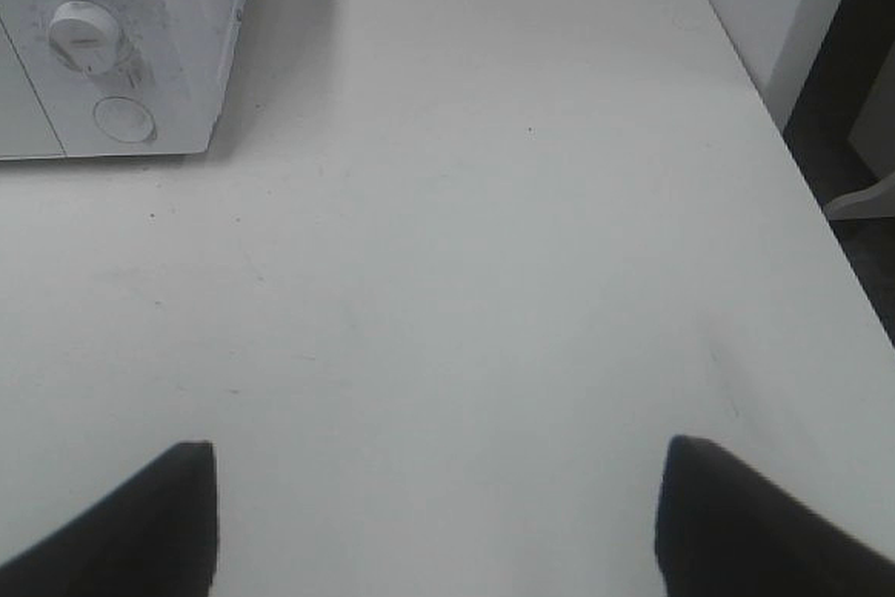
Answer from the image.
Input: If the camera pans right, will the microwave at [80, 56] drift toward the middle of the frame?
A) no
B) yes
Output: A
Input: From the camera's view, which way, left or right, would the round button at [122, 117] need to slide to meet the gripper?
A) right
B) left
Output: A
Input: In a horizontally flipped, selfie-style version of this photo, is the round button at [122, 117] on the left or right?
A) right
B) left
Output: A
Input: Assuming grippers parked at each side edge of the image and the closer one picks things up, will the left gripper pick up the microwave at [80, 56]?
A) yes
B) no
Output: A
